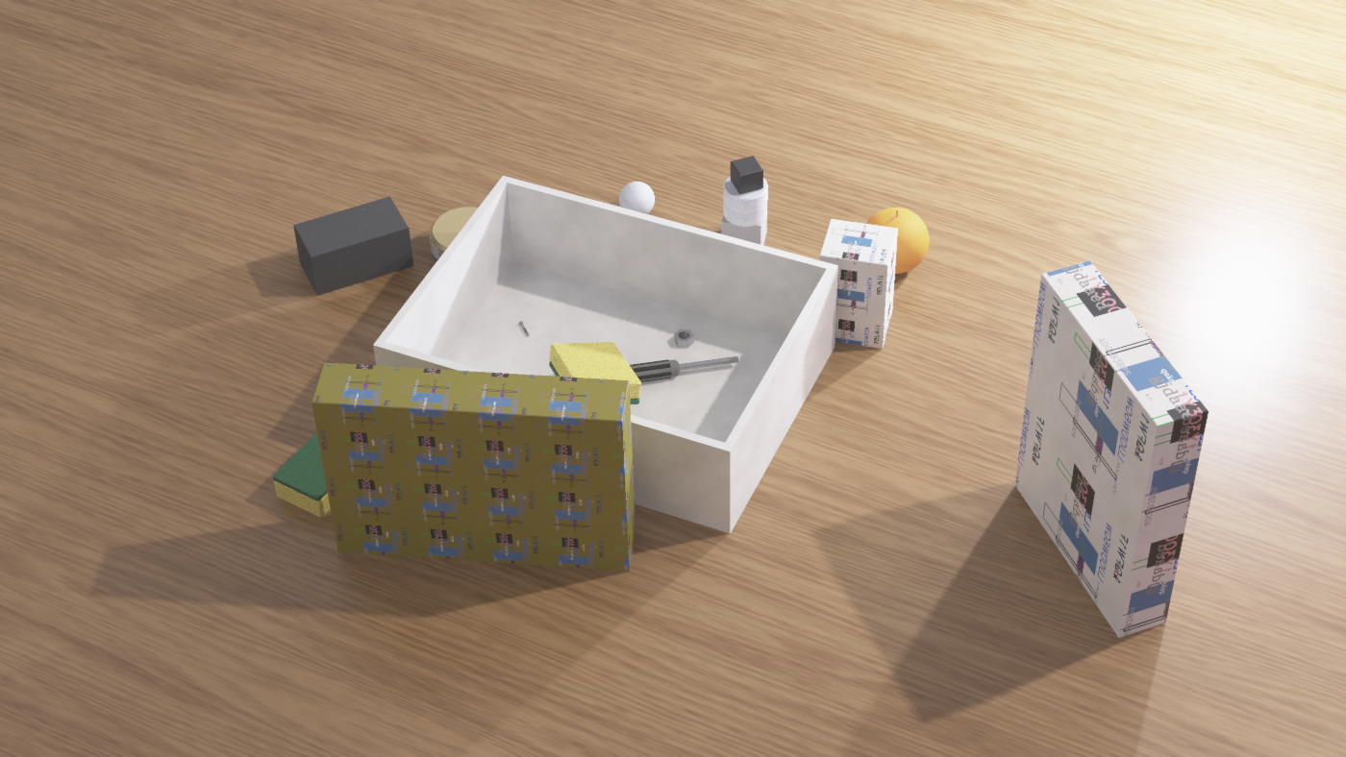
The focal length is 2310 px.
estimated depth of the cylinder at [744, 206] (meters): 2.61
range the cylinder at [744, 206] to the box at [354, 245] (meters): 0.44
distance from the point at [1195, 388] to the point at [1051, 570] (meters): 0.32
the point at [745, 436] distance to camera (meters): 2.31
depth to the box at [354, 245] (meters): 2.60
